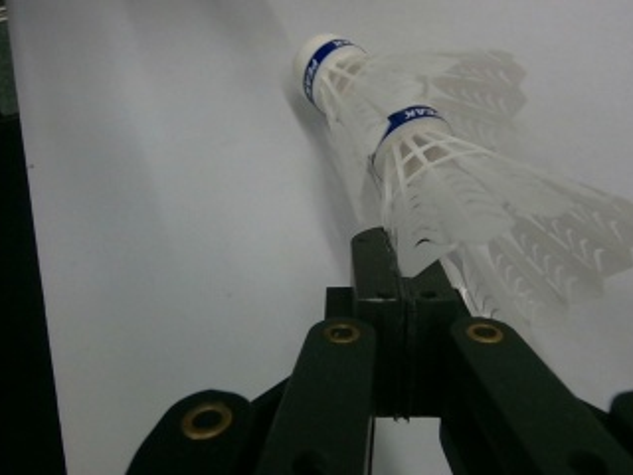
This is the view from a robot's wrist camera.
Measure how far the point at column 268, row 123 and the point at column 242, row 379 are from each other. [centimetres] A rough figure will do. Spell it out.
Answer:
Nine centimetres.
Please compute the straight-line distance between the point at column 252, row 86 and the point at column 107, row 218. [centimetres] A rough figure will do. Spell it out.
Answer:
Seven centimetres.
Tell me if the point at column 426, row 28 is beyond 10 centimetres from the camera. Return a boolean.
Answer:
True
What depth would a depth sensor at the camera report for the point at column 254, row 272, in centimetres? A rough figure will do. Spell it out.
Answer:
Fourteen centimetres.
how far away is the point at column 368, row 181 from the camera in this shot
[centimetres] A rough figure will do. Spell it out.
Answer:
Eleven centimetres.
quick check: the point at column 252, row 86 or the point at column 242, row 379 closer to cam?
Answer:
The point at column 242, row 379.
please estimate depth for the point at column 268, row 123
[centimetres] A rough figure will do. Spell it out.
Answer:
Seventeen centimetres.
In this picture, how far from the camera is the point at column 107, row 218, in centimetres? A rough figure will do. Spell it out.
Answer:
Fifteen centimetres.
